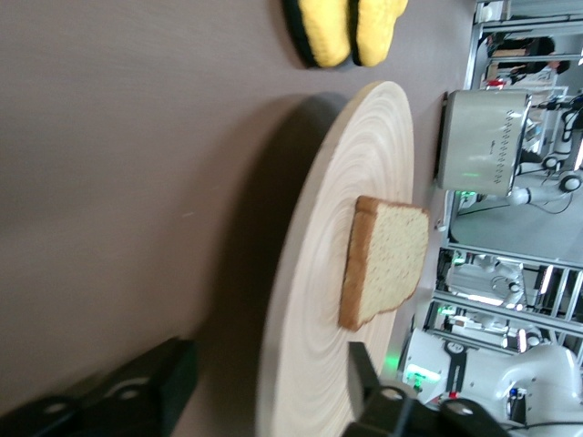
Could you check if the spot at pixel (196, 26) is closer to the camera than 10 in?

yes

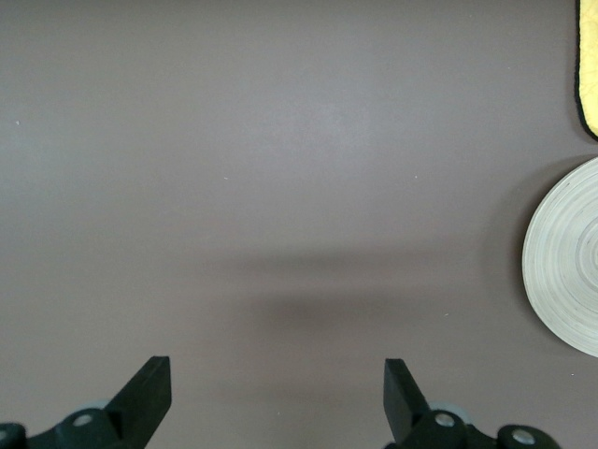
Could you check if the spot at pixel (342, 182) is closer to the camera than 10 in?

no

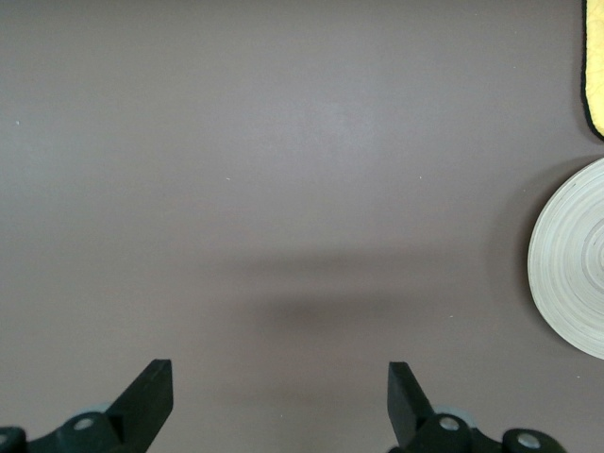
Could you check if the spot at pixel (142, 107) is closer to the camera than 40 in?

yes

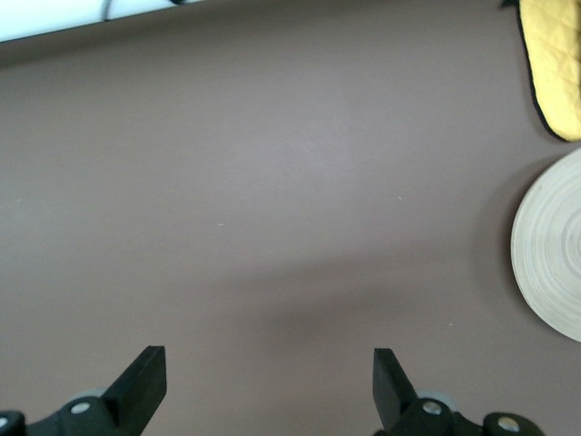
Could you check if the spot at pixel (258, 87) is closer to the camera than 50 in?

yes

